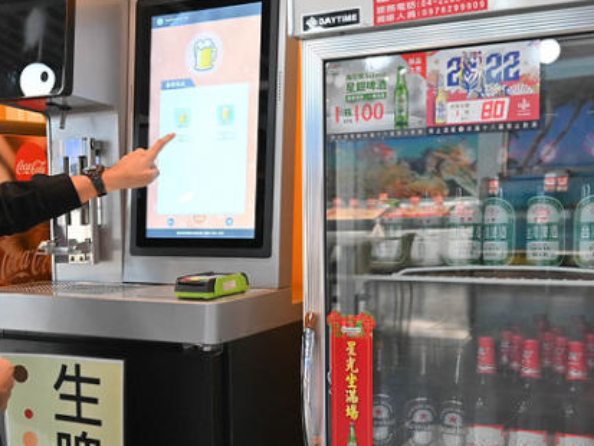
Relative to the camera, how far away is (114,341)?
1957mm

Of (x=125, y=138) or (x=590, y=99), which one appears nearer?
(x=590, y=99)

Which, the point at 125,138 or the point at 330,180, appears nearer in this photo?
the point at 330,180

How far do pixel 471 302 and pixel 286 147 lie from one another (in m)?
0.55

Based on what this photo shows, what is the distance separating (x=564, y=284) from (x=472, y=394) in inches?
14.9

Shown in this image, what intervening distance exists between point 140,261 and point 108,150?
0.31 metres

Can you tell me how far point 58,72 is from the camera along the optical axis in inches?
81.6

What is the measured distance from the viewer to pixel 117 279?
2284mm

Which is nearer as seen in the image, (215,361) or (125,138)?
(215,361)

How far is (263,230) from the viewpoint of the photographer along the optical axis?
2.11 meters

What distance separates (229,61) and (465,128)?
626 millimetres

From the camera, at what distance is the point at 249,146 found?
7.00 ft

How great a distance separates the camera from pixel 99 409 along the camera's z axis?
1.96 metres

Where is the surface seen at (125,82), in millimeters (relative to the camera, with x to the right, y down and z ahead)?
(-450, -367, 2296)

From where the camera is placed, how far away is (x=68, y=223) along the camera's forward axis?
2.28 metres

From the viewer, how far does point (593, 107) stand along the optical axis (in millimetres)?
1830

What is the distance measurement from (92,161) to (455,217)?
951 mm

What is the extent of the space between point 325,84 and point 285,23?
0.98ft

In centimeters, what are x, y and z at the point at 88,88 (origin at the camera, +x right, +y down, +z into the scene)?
(-52, -34, 218)

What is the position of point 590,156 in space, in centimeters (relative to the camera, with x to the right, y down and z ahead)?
(57, -13, 184)

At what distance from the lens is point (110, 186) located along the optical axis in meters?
2.07
